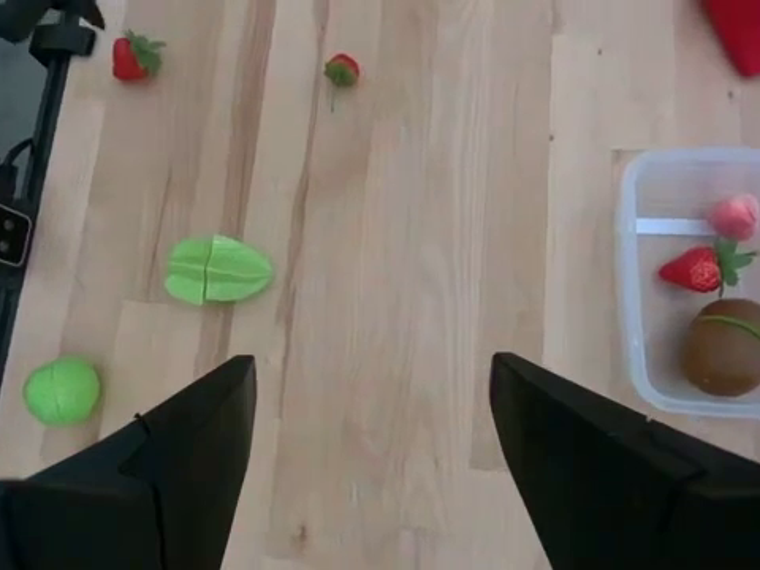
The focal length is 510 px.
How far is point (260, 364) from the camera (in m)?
0.393
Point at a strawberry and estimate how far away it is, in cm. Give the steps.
Location: (697, 268)
Edge pixels: (697, 291), (716, 239)
Size in pixels = √((716 - 697)² + (291 - 239)²) = 55 px
True size ≈ 3.9 cm
Depth = focal length × true size / size in pixels = 510 × 3.9 / 55 = 36.2 cm
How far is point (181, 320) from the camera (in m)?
0.406
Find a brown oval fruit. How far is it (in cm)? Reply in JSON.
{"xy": [730, 349], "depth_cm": 31.6}
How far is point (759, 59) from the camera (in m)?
0.381
